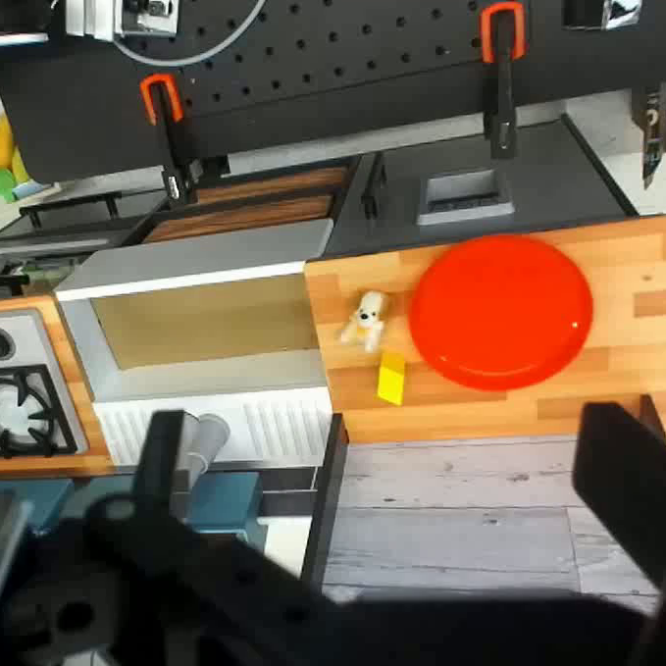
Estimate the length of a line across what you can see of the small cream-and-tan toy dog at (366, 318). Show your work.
Physical size ≈ 6.1 cm
Endpoints: (358, 343), (376, 292)
Apparent size = √((376 − 358)² + (343 − 292)²) = 54 px
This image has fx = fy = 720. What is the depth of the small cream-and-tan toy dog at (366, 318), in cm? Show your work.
Distance = focal length × physical size ÷ apparent size = 720 × 6.1 ÷ 54 = 81.3 cm
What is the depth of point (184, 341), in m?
1.023
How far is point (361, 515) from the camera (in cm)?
75.0
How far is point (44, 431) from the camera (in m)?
1.044
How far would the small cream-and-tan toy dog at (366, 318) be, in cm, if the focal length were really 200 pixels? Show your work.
Distance = focal length × physical size ÷ apparent size = 200 × 6.1 ÷ 54 = 22.6 cm
